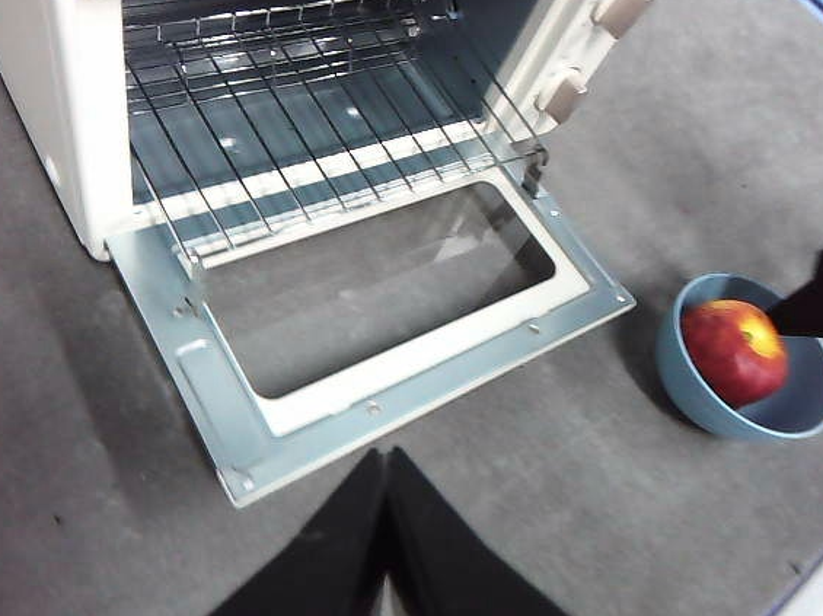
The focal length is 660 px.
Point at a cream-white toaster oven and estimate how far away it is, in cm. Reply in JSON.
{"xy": [293, 141], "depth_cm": 47.2}
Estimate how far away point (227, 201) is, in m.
0.392
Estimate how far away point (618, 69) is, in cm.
66.7
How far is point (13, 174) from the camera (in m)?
0.410
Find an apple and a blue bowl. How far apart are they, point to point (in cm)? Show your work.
Apple: pixel (733, 342), depth ≈ 42.2 cm
Blue bowl: pixel (798, 411), depth ≈ 44.3 cm
Difference in the image plane ≈ 7.2 cm
Depth difference = 44.3 − 42.2 = 2.1 cm
Straight-line distance = √(difference in the image plane² + depth difference²) = √(7.2² + 2.1²) = 7.5 cm
